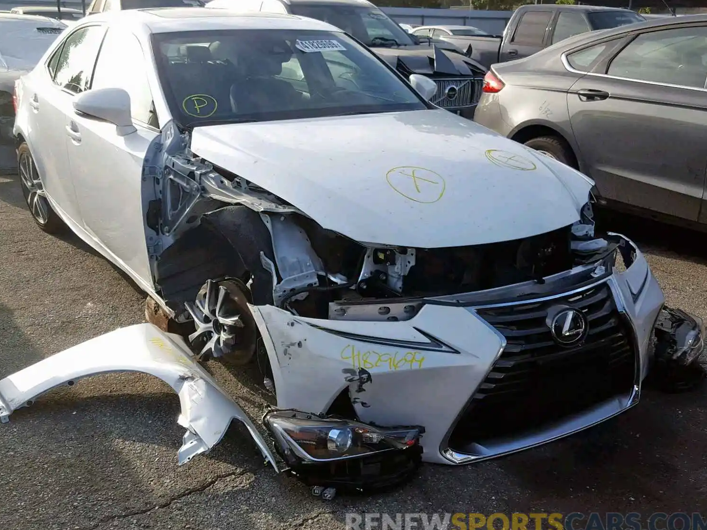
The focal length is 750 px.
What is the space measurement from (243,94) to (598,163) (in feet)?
9.74

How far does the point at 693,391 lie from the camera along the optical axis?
365cm

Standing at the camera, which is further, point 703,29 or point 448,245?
point 703,29

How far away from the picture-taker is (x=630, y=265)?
135 inches

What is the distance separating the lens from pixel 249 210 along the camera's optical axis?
3168 millimetres

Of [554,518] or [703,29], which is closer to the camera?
[554,518]

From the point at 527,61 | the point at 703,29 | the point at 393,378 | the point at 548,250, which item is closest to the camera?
the point at 393,378

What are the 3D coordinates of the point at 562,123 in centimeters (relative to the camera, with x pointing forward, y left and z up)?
(584, -163, 110)

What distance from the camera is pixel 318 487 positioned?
285 cm

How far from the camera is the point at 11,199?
23.8 feet

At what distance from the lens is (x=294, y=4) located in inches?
377

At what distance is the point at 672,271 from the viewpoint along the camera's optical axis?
5.29 metres

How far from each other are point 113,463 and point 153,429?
285mm

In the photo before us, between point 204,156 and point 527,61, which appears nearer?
point 204,156

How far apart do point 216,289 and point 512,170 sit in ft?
4.77

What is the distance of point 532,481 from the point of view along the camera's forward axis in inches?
117

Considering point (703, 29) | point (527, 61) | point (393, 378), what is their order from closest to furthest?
1. point (393, 378)
2. point (703, 29)
3. point (527, 61)

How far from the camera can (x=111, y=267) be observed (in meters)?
5.32

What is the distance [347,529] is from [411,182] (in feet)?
4.60

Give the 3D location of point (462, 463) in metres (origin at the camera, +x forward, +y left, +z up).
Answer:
(2.78, -0.40, -0.74)

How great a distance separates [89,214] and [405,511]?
9.18 feet

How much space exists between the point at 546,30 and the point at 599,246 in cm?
859

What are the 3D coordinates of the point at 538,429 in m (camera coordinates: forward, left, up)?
(2.91, -0.72, -0.64)
